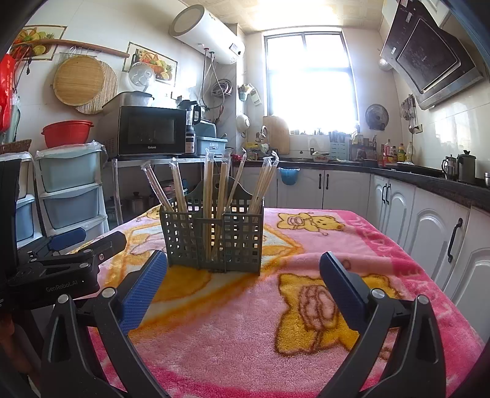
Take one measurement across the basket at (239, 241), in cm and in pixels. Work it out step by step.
Actual size ≈ 17.5 cm
Opposite edges: (208, 269), (214, 175)
Apparent size = √((214 - 208)² + (269 - 175)²) = 94 px
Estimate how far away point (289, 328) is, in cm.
18.0
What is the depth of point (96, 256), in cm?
10.5
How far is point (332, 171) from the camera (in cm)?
141.4
